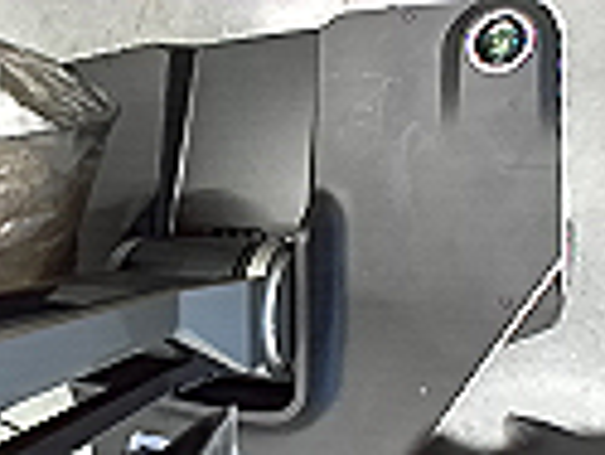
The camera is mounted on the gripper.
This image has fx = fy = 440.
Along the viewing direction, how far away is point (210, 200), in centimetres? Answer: 52.1 cm, roughly.
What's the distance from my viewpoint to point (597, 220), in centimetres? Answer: Its depth is about 60.0 cm.
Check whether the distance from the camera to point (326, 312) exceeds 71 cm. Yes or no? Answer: No.
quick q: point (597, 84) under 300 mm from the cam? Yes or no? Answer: No.
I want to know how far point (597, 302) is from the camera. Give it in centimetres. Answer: That's 60.7 cm.
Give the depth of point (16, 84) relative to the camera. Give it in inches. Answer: Point (16, 84) sits about 12.8 in away.
